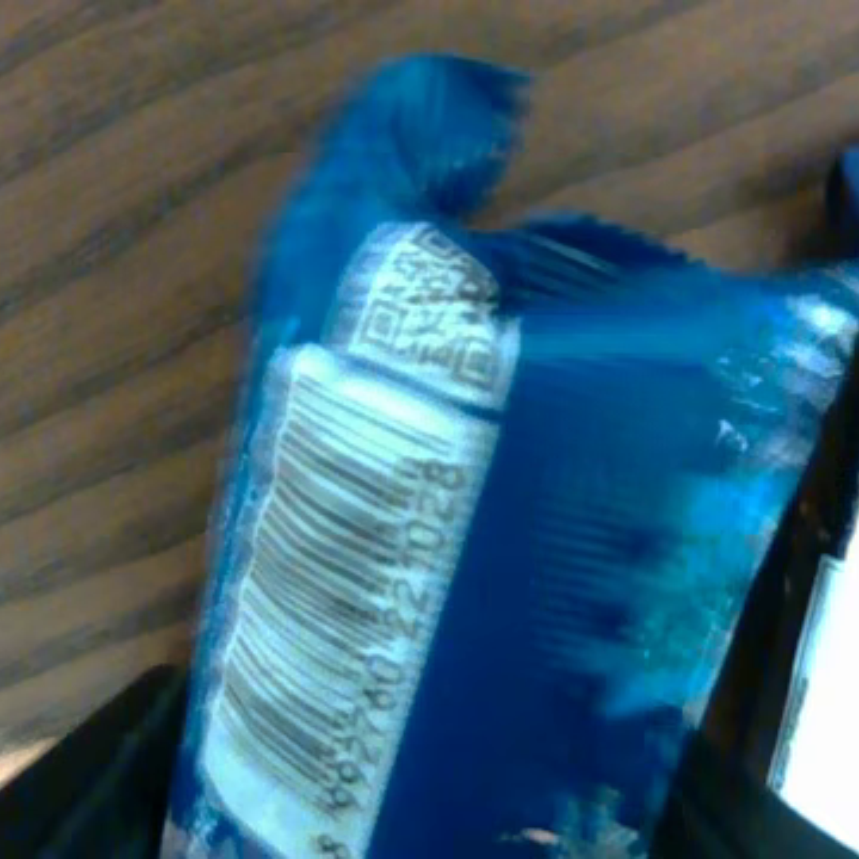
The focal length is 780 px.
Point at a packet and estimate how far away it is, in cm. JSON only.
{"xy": [538, 394], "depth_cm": 5.3}
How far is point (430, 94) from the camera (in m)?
0.07
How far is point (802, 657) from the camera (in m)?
0.08
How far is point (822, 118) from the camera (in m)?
0.08
